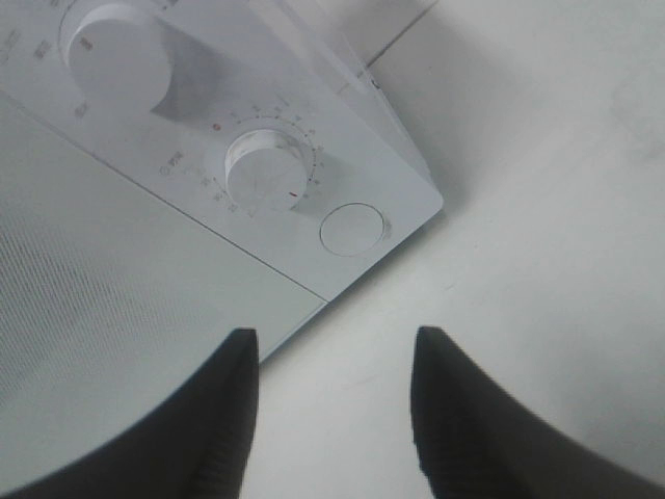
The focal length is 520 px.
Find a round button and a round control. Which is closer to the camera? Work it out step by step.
Round button: at (351, 229), depth ≈ 27.9 cm
Round control: at (118, 59), depth ≈ 19.5 cm
Depths: 19.5 < 27.9
Closer: round control
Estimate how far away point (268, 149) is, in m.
0.226
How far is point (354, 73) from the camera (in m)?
0.347
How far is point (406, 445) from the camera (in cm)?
23.8
